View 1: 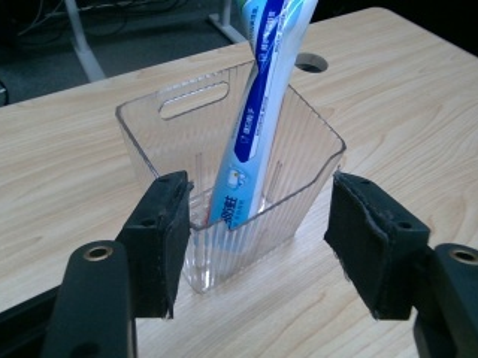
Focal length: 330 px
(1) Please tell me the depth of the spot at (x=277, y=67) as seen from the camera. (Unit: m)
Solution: I'd estimate 0.185 m.
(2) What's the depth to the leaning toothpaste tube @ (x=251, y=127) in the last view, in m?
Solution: 0.193 m or so.
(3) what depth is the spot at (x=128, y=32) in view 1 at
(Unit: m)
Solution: I'd say 1.620 m.
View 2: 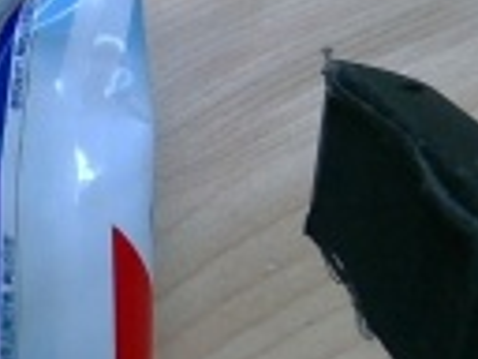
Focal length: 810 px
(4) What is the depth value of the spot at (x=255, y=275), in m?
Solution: The spot at (x=255, y=275) sits about 0.188 m away.
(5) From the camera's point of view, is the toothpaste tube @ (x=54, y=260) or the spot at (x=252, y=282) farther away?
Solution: The more distant is the spot at (x=252, y=282).
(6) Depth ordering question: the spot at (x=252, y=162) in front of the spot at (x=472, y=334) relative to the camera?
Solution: No.
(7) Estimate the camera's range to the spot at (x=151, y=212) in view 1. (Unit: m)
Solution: Maybe 0.077 m.
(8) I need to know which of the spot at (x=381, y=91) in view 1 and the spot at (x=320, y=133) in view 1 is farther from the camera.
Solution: That's the spot at (x=381, y=91) in view 1.
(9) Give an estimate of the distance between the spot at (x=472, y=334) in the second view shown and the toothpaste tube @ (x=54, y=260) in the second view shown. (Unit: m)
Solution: It comes to 0.083 m.
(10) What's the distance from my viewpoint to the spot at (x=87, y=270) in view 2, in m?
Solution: About 0.149 m.
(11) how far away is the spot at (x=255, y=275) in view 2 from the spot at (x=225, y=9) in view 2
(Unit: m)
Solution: It's about 0.066 m.
